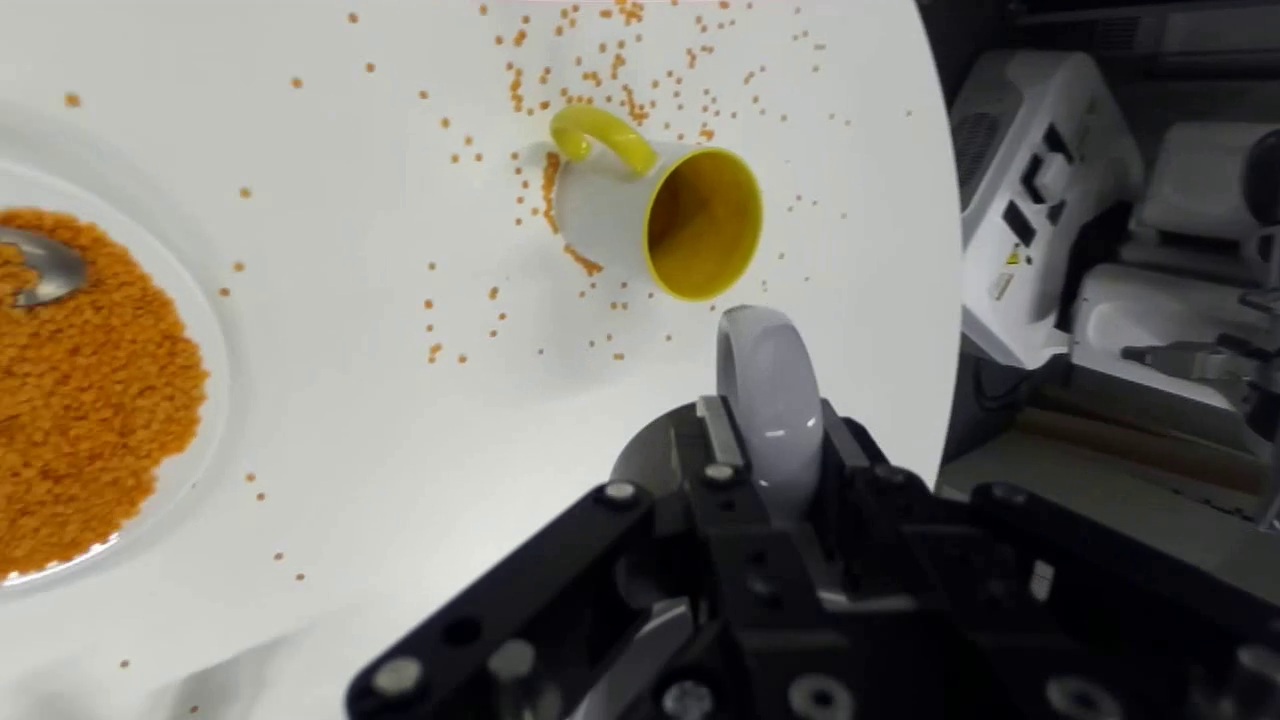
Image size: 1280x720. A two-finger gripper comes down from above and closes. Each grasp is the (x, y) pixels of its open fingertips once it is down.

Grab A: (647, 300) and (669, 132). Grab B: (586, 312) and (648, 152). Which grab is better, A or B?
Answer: A

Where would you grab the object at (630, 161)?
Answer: [[631, 293], [680, 130]]

